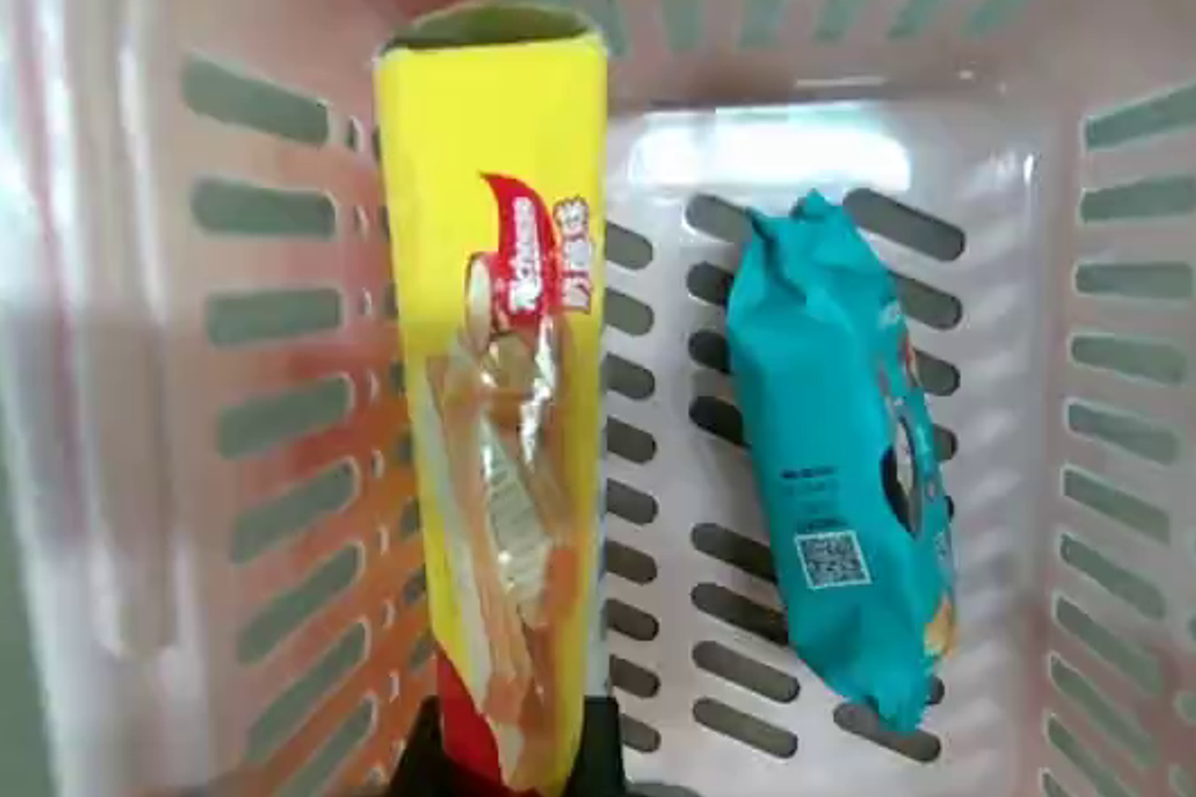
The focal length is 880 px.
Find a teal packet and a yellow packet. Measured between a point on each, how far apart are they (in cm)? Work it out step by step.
Teal packet: pixel (848, 483), depth ≈ 19.8 cm
Yellow packet: pixel (499, 469), depth ≈ 12.3 cm
Gap in the image plane ≈ 7.3 cm
Depth gap = 19.8 − 12.3 = 7.5 cm
Total distance = √(gap in the image plane² + depth gap²) = √(7.3² + 7.5²) = 10.5 cm
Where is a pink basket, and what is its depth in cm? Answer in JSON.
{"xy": [50, 447], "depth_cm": 10.4}
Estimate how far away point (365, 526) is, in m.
0.18
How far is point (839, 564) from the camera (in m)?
0.20
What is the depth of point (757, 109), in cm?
23.0
